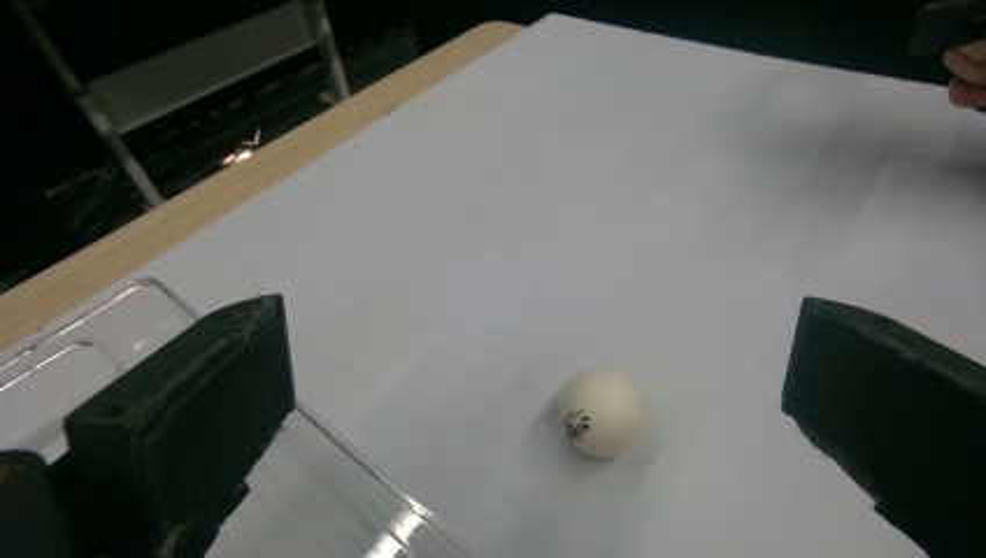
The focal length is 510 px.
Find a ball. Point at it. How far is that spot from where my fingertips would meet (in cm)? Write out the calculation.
Where the fingertips would meet: at (536, 312), depth ≈ 11.4 cm
Ball: at (601, 415), depth ≈ 22.1 cm
Ahead = object depth − fingertip depth = 22.1 − 11.4 = 10.7 cm
Right of the fingertips ≈ 3.8 cm
Down from the fingertips ≈ 5.2 cm
Total distance = √(ahead² + right² + down²) = √(10.7² + 3.8² + 5.2²) = 12.5 cm
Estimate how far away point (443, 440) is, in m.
0.26
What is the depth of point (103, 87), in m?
1.42
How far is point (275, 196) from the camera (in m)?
0.42
